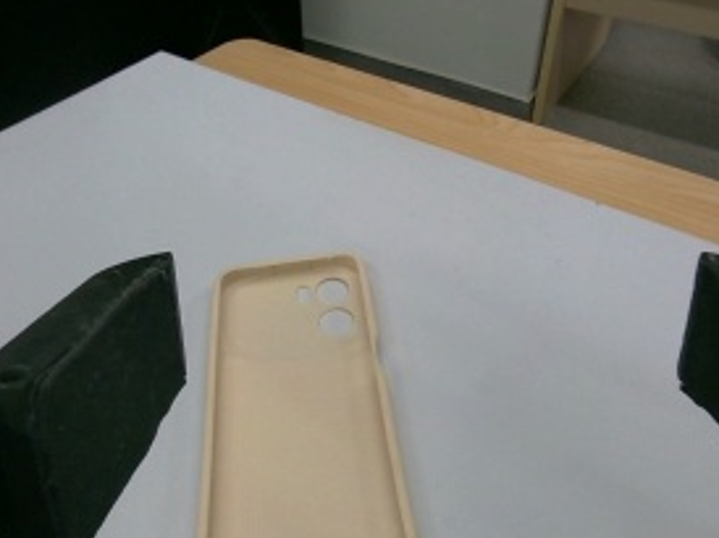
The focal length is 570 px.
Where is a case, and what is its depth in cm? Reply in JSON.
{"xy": [303, 426], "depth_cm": 25.0}
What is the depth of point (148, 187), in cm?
37.7
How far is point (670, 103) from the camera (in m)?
1.628
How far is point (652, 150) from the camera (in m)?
1.462
